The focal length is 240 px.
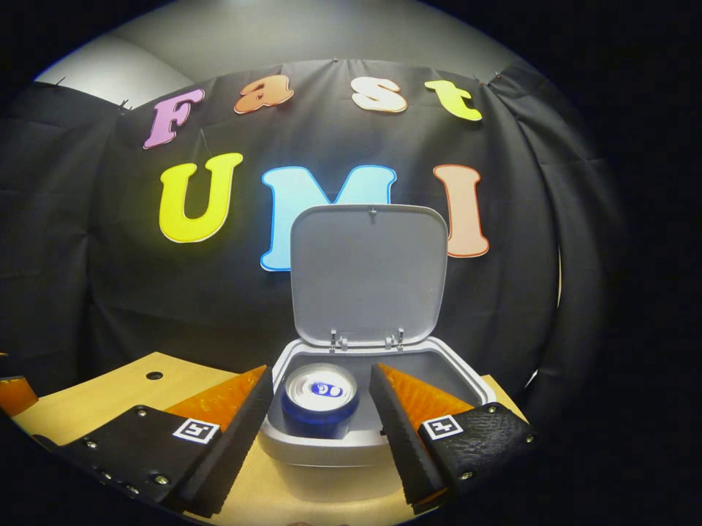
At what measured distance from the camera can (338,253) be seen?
0.267 metres

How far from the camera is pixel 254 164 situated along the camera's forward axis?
1.773 feet

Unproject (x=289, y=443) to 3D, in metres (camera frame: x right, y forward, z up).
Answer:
(-0.038, 0.112, -0.145)

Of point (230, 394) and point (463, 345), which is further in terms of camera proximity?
point (463, 345)

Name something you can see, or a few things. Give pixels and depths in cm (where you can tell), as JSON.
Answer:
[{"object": "lid", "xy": [369, 272], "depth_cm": 27.6}, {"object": "garbage bin", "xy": [365, 445]}, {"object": "pop can", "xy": [321, 401]}]

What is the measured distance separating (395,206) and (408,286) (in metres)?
0.111

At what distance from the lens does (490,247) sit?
1.914ft

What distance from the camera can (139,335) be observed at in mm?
517

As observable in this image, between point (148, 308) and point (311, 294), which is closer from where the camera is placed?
point (311, 294)

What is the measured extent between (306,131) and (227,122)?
0.275 m

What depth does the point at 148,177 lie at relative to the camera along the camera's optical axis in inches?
19.86

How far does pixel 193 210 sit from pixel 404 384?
0.672 meters

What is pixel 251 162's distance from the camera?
54.0 centimetres

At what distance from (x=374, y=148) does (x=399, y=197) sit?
0.564 ft

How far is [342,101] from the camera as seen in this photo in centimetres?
56.0

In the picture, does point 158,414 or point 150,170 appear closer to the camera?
point 158,414

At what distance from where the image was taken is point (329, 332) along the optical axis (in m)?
0.286

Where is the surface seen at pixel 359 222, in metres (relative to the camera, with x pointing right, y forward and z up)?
(0.010, 0.260, 0.052)
